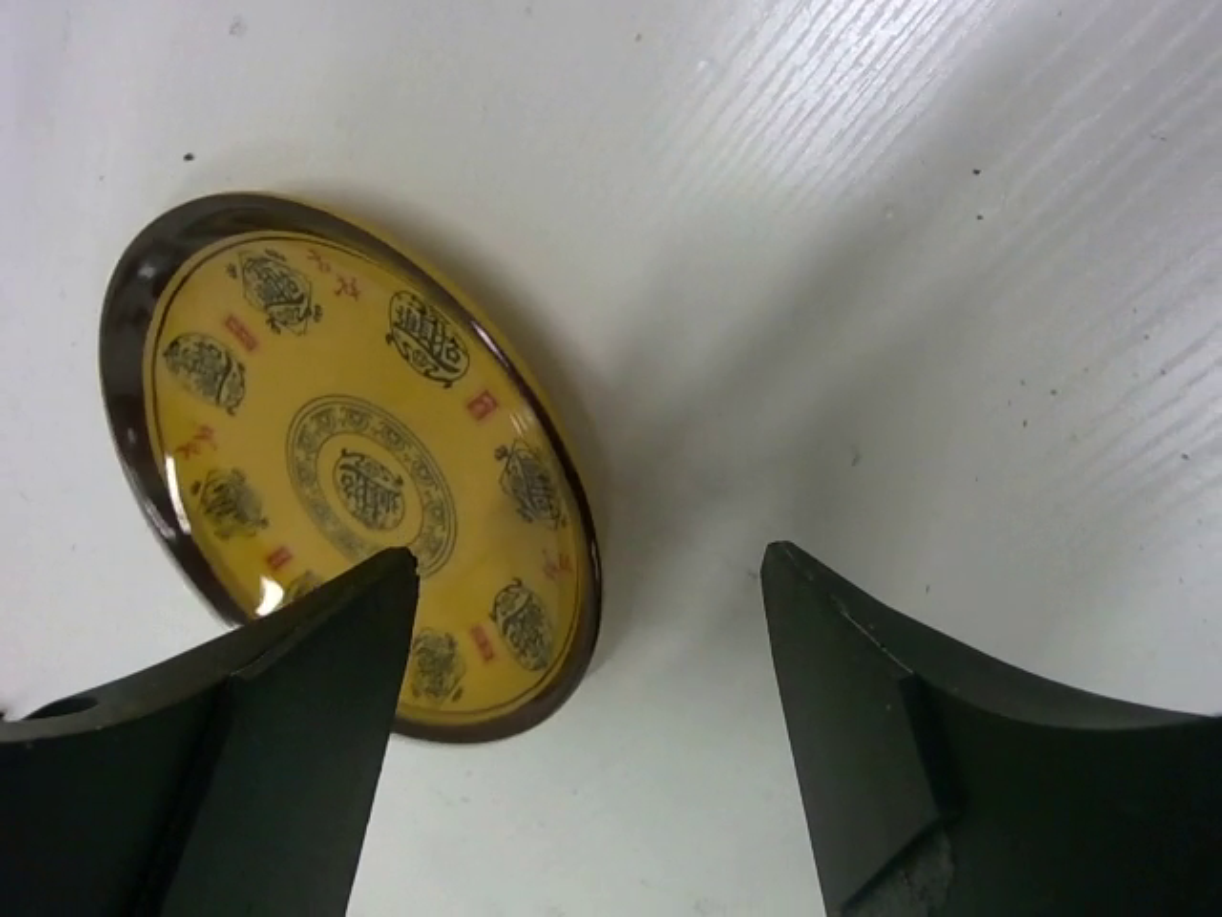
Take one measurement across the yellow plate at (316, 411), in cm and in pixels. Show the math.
Real size ≈ 14.2 cm
Opposite edges: (106, 302), (597, 617)
Size in the image = sqrt((597 - 106)^2 + (617 - 302)^2) = 583 px
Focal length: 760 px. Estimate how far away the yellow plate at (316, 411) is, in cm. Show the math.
Distance from the camera = focal length * real size / size in the image = 760 * 14.2 / 583 = 18.5 cm
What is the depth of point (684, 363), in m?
0.147
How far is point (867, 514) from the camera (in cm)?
14.5
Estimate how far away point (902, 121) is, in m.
0.114
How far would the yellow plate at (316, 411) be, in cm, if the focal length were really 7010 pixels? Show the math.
Distance from the camera = focal length * real size / size in the image = 7010 * 14.2 / 583 = 170.7 cm
